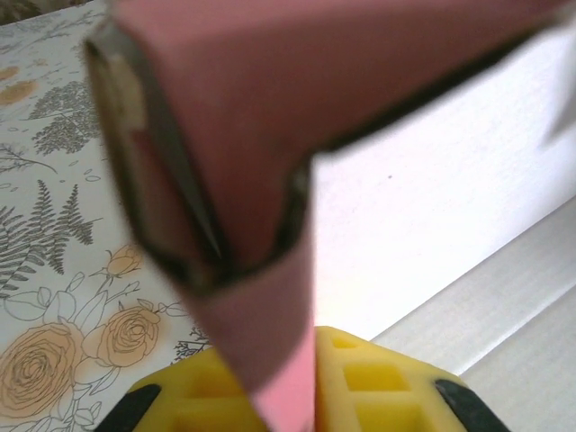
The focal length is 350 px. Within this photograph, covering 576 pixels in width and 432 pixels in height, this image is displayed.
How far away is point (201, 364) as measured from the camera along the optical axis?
2.83 inches

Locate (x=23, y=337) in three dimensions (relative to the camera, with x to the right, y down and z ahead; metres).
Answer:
(-0.122, 0.055, 0.158)

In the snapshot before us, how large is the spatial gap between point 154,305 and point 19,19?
0.404 metres

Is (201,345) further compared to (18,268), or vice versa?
(18,268)

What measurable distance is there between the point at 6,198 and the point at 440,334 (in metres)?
0.250

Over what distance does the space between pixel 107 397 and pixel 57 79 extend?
0.264 meters

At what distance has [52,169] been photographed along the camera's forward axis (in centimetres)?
22.2

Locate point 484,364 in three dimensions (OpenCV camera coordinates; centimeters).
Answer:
(7.2, 5.5, 12.9)

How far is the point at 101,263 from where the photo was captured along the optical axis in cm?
17.6

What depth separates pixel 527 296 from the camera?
141 millimetres

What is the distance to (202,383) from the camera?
7.0 cm

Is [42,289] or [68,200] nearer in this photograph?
[42,289]

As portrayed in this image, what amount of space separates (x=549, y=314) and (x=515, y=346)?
2.1 cm

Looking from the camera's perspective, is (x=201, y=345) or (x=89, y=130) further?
(x=89, y=130)

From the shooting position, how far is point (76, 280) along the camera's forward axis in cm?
17.2

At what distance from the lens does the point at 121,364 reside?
14.6 cm

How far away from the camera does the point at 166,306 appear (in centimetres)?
15.9
